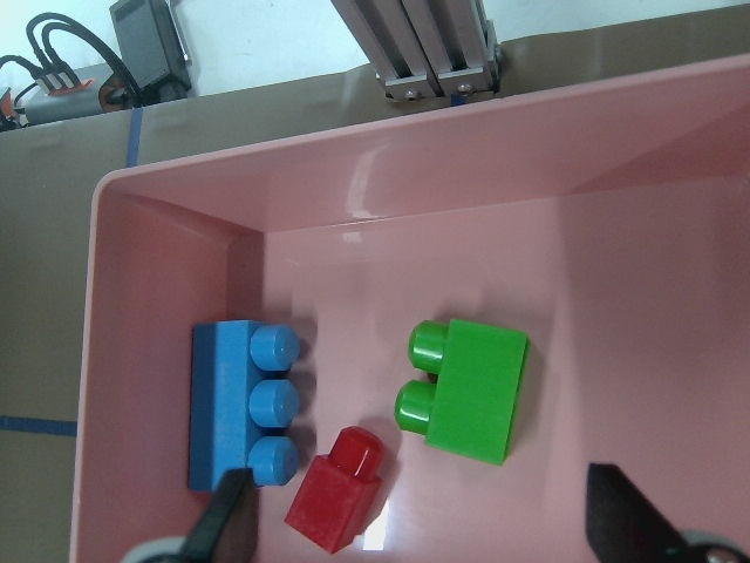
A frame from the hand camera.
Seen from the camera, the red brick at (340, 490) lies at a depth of 11 inches.
